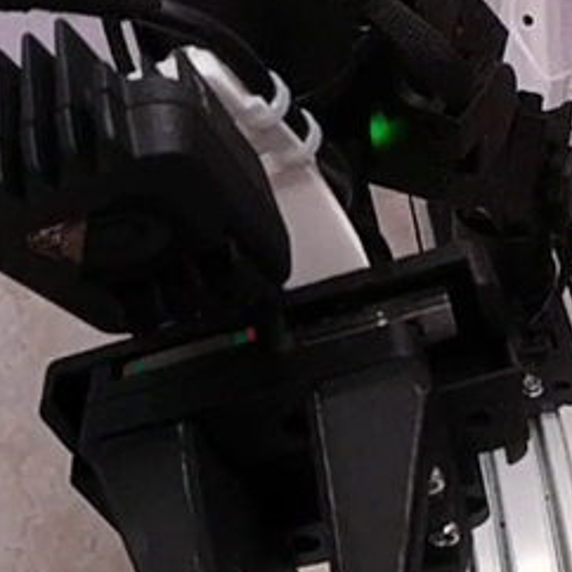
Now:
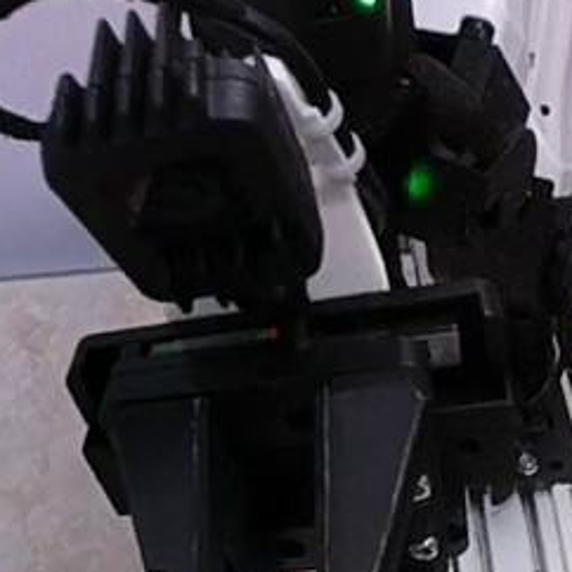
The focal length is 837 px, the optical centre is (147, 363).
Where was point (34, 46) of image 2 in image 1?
out of view
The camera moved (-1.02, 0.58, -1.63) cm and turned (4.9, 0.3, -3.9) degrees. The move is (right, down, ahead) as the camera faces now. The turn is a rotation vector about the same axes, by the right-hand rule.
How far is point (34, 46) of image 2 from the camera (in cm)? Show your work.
In image 1: out of view, so can't triangulate
Estimated depth ≈ 63.0 cm
